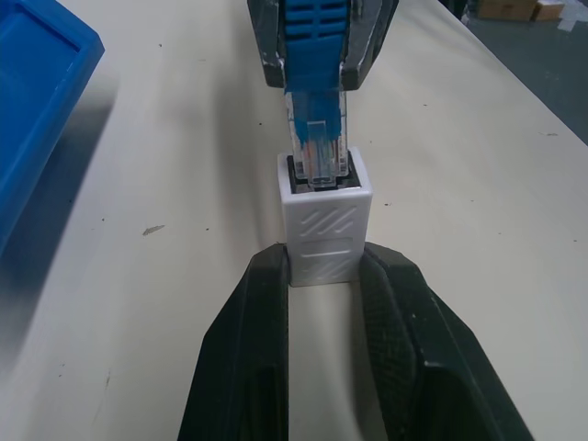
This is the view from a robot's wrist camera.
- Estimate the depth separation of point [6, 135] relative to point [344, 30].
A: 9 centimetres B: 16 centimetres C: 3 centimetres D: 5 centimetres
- C
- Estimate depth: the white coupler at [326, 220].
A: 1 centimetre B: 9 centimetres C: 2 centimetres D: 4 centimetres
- B
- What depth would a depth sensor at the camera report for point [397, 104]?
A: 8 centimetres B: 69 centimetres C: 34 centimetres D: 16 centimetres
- D
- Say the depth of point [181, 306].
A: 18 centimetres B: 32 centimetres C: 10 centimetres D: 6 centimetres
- C
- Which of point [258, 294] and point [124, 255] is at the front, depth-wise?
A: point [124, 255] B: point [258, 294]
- B
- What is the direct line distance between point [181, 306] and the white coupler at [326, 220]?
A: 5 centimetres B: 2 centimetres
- A
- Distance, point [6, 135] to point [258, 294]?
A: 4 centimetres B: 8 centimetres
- B
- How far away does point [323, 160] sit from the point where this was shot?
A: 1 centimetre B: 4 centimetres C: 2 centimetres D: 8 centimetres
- D
